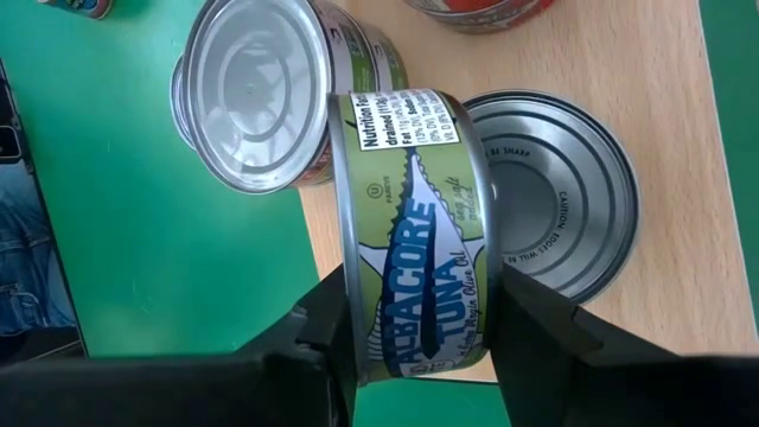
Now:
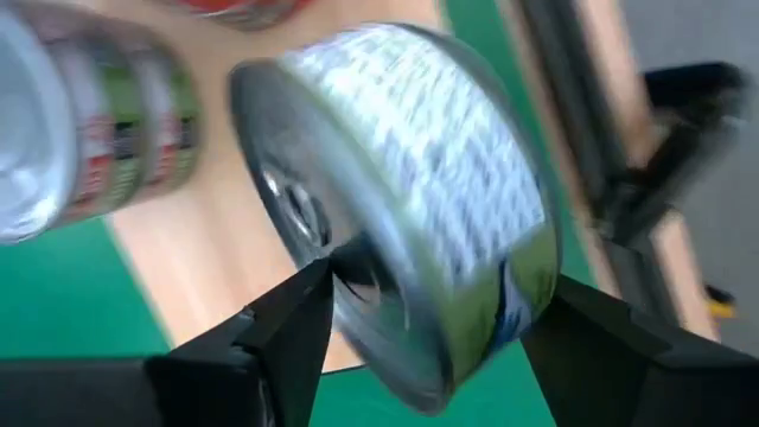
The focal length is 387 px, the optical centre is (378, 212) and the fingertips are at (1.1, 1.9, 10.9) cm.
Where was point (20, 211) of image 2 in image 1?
[267, 172]
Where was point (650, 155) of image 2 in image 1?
out of view
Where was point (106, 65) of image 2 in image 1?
[355, 54]
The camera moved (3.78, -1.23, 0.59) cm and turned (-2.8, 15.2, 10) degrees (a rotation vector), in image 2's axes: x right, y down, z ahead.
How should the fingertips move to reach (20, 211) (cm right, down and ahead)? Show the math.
Same point in image 1: (267, 172)
Lens distortion: small
Without the rotation = (267, 172) rotated by (2.8, -15.2, -10) degrees = (135, 179)
Shift in x = 135 - 20 = 115 px
Pixels from centre = 135 - 378 = -243 px
Depth = (focal length * move right - pixels from centre * move ahead) / shift = (387 * 3.78 - (-243) * 0.59) / 115 = (1462.86 - (-143.37)) / 115 = 1606.23 / 115 = 14.0 cm
Right of the camera = (x - centre x) * depth / focal length = (20 - 378) * 14.0 / 387 = -13.0 cm
Down from the camera = (y - centre y) * depth / focal length = (211 - 212) * 14.0 / 387 = 0.0 cm
Offset = (right, down, depth) - fingertips = (-13.0, 0.0, 14.0) - (1.1, 1.9, 10.9) = (-14.1, -1.9, 3.1) cm
Between the fingers? no
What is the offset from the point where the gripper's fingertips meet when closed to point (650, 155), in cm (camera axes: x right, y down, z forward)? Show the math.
Same point in image 1: out of view, so can't triangulate
Depth: about 16.3 cm
Right of the camera = (x - centre x) * depth / focal length = (650 - 378) * 16.3 / 387 = 11.5 cm
Down from the camera = (y - centre y) * depth / focal length = (155 - 212) * 16.3 / 387 = -2.4 cm
Offset = (right, down, depth) - fingertips = (11.5, -2.4, 16.3) - (1.1, 1.9, 10.9) = (10.4, -4.3, 5.4) cm
Between the fingers? no
